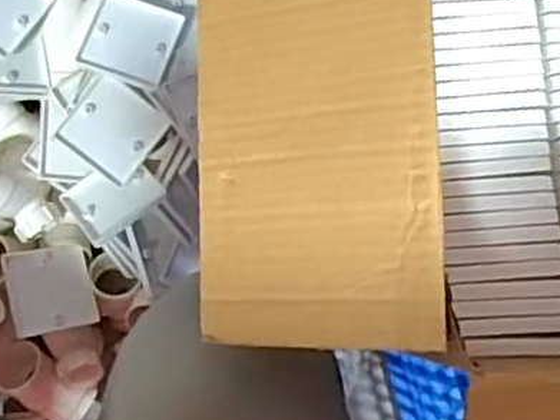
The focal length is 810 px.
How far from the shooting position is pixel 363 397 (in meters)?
0.906

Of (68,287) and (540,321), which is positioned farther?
(68,287)

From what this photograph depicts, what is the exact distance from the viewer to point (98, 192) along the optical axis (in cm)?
76.6

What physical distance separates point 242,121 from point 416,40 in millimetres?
86

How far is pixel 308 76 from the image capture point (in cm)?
37.2

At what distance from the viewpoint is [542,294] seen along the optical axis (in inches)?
17.72

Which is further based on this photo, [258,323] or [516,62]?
[516,62]

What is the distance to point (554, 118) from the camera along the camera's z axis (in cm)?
45.8

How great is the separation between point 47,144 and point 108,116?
0.072m

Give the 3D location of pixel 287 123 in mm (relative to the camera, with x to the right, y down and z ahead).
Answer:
(3, -40, 375)

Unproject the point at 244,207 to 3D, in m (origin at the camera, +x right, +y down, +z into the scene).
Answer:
(-0.017, -0.001, 0.381)

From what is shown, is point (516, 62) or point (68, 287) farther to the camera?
point (68, 287)

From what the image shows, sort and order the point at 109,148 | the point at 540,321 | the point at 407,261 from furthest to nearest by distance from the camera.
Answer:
the point at 109,148
the point at 540,321
the point at 407,261

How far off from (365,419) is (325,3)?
62.7cm

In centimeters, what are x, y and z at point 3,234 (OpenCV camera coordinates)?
(-27.8, 2.5, 79.7)

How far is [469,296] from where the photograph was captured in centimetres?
44.8

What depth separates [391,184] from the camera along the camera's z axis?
35.7cm

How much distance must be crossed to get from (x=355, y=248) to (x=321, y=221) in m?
0.020

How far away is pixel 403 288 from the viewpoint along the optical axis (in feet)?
1.152

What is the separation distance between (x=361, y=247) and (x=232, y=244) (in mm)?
62

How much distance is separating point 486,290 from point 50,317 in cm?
46.7

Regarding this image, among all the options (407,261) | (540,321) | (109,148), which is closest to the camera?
(407,261)

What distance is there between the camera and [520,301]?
1.476ft
